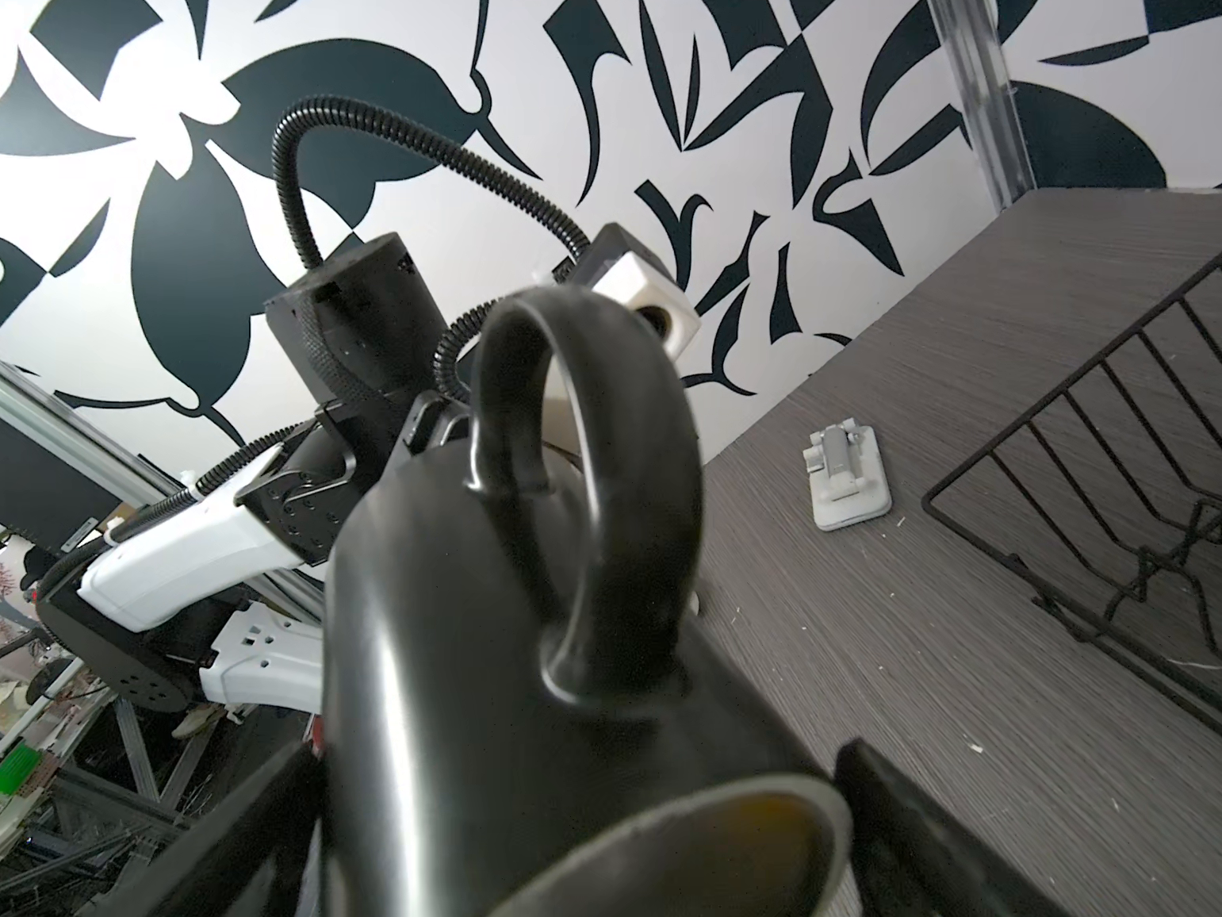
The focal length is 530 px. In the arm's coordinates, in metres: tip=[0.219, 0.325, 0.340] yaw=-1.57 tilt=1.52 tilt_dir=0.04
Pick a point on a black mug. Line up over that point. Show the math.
Black mug: pixel (515, 780)
Spot straight below the gripper: (573, 767)
Error right in the image ≈ 0.011 m (measured parallel to the ground, though from here the point appears left of the landing spot)
Error up in the image ≈ -0.018 m
Image right, in the arm's axes = (cos(yaw), sin(yaw)) = (cos(-1.57), sin(-1.57)) = (0.001, -1.000)
Image up, in the arm's axes = (-sin(yaw), cos(yaw)) = (1.000, 0.001)
Move = error right * image right + error up * image up = 0.011 * (0.001, -1.000) + (-0.018) * (1.000, 0.001) = (-0.018, -0.011) m
Target = tip + move = (0.219, 0.325) + (-0.018, -0.011) = (0.201, 0.314) m
Length of the move = sqrt((-0.018)^2 + (-0.011)^2) = 0.021 m
Lined up already (within 0.02 m)? 0.021 >= 0.02, so no
